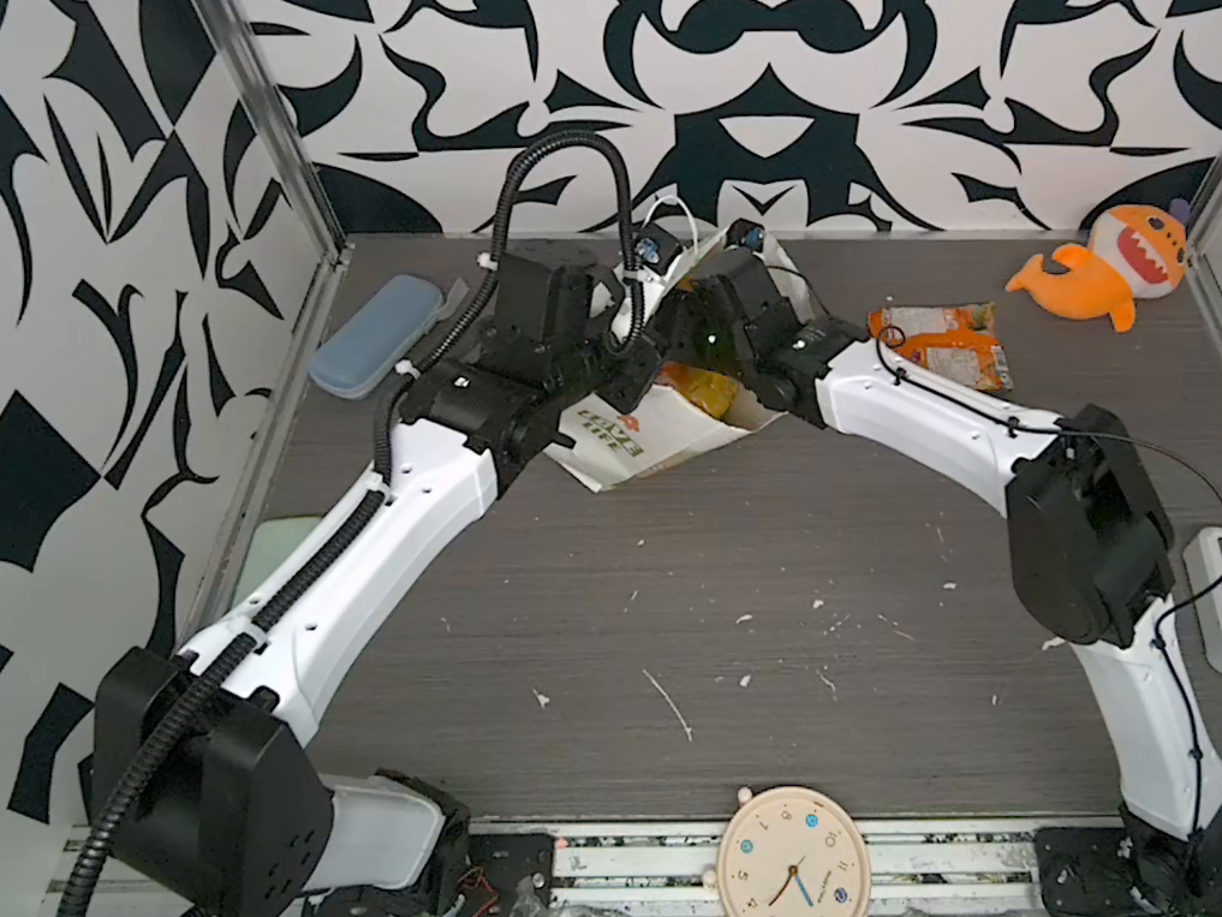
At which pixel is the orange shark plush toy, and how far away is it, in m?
(1139, 250), 1.112 m
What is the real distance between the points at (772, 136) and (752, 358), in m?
0.506
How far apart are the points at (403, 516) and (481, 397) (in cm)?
9.0
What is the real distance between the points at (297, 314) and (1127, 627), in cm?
107.3
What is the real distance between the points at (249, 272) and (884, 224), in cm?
81.8
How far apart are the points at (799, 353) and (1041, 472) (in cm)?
21.6
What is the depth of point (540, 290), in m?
0.587
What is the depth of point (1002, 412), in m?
0.603
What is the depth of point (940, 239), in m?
1.273
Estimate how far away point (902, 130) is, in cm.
115.7
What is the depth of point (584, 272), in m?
0.612
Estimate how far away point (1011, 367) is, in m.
1.077
